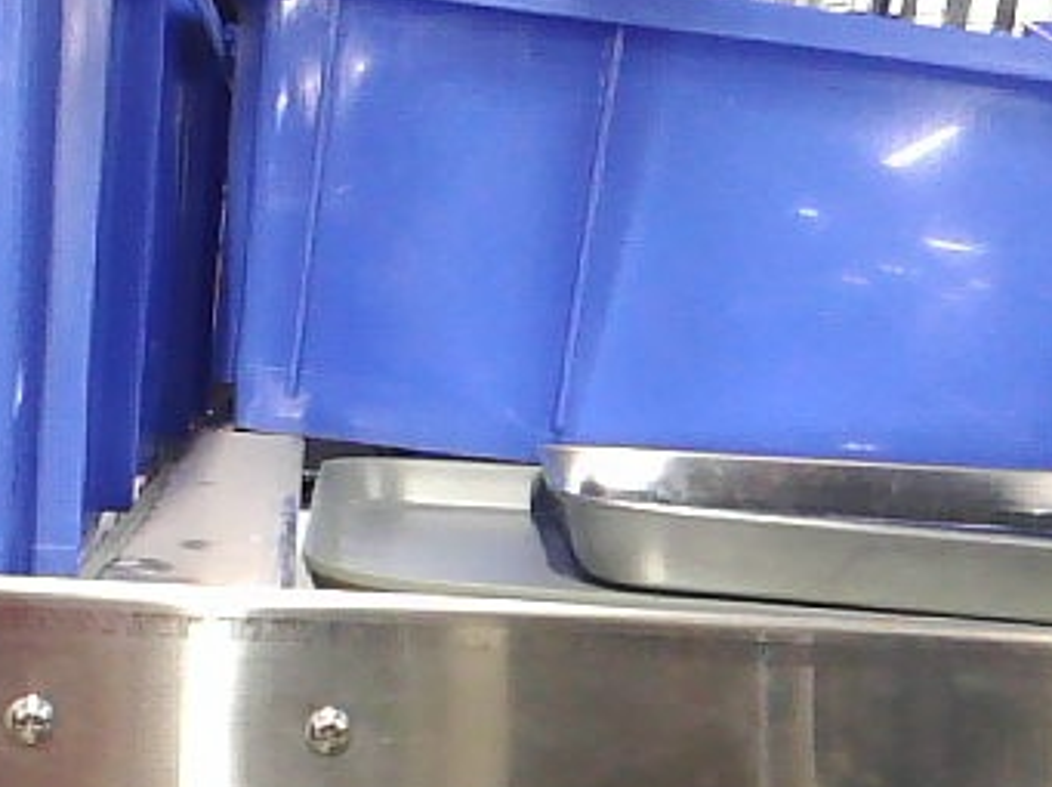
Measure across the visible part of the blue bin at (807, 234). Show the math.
True size ≈ 15.3 cm
Edges: (783, 453), (832, 17)
Size in pixels = √((832 − 783)² + (453 − 17)²) = 439 px
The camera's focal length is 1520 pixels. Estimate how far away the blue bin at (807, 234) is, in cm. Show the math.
Distance from the camera = focal length × true size / size in pixels = 1520 × 15.3 / 439 = 53.0 cm
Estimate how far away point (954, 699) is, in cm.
30.5
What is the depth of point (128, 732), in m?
0.299
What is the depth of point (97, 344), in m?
0.345
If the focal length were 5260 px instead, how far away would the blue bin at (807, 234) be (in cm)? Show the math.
Distance from the camera = focal length × true size / size in pixels = 5260 × 15.3 / 439 = 183.3 cm
